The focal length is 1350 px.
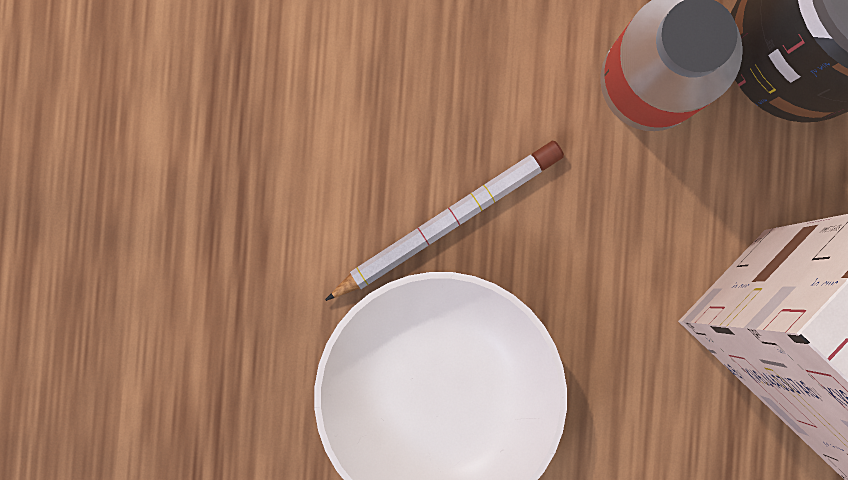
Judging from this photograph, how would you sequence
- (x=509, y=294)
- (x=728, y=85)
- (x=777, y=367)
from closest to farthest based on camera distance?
1. (x=777, y=367)
2. (x=728, y=85)
3. (x=509, y=294)

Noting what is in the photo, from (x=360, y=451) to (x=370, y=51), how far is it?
7.44 inches

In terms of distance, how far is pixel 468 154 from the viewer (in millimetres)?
640

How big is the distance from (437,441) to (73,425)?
0.564 ft

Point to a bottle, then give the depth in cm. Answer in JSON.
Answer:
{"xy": [671, 62], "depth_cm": 53.5}

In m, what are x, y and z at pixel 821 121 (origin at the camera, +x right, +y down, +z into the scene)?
(0.189, -0.056, 0.641)

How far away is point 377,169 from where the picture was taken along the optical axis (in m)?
0.640

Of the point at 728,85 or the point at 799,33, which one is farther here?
the point at 728,85

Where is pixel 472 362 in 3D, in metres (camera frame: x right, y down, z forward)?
(0.023, 0.058, 0.632)

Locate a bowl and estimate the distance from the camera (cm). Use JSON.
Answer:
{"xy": [440, 384], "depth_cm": 63.2}

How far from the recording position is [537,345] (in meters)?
0.617

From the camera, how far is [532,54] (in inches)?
25.29

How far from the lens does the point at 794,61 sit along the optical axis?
0.549m

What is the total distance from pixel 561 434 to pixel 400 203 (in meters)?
0.132

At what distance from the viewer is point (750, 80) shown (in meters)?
0.615

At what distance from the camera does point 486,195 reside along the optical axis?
0.630 meters

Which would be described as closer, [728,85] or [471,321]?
[728,85]

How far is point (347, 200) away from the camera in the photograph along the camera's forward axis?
2.099 ft

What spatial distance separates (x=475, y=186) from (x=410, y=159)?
0.033m
